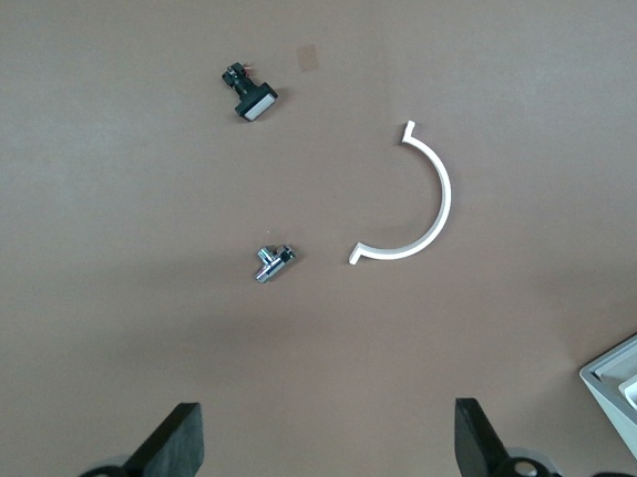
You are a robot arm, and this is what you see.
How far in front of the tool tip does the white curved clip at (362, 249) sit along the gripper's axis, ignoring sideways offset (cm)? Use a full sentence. Measured along the approach axis, the fingertips are short of the white curved clip at (362, 249) by 39.1 cm.
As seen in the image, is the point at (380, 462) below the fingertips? Yes.
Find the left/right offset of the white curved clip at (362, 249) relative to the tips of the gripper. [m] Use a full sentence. The left/right displacement of the white curved clip at (362, 249) relative to the tool tip is 0.016 m right.
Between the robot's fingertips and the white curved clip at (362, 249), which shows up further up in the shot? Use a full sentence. The white curved clip at (362, 249) is further up in the shot.
